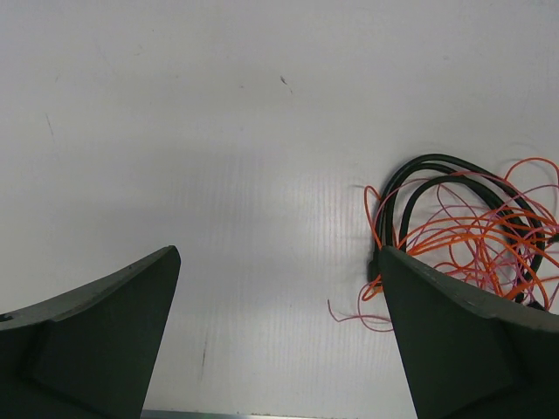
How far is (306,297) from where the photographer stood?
0.274m

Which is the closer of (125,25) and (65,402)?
(65,402)

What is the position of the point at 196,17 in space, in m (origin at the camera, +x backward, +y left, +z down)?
(-0.263, 0.066, -0.154)

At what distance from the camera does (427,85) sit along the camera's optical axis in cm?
27.3

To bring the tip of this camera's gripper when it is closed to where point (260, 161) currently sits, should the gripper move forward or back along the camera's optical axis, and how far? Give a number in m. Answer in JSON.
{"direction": "forward", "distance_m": 0.119}

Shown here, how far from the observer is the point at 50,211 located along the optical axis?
0.860ft

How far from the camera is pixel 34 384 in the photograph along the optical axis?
0.064 m

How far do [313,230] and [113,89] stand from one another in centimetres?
18.9

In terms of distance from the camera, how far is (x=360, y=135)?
10.71 inches

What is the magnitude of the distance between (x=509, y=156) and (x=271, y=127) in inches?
7.75

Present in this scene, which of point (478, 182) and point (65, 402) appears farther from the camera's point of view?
point (478, 182)

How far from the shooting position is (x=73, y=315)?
7.7 centimetres

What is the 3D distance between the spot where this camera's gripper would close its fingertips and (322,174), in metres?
0.136

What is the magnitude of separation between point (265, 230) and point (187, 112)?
4.34 inches

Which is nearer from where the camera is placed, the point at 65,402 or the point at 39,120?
the point at 65,402

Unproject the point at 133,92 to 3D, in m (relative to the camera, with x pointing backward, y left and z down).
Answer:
(-0.263, 0.114, -0.095)

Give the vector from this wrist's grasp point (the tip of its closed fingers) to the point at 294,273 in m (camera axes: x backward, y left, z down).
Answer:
(-0.123, -0.012, 0.030)

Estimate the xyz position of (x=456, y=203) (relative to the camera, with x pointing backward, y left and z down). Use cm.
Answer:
(-27.7, -14.2, -0.9)

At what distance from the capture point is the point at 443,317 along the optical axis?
0.301 feet

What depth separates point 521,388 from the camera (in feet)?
0.206

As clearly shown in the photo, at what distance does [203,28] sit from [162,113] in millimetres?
73

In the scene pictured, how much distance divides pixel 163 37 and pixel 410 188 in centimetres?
22.7

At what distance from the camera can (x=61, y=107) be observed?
0.260 m

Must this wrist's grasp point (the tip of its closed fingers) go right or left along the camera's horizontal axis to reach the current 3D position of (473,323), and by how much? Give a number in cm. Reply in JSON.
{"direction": "right", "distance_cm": 4.5}

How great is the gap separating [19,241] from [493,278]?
378 mm
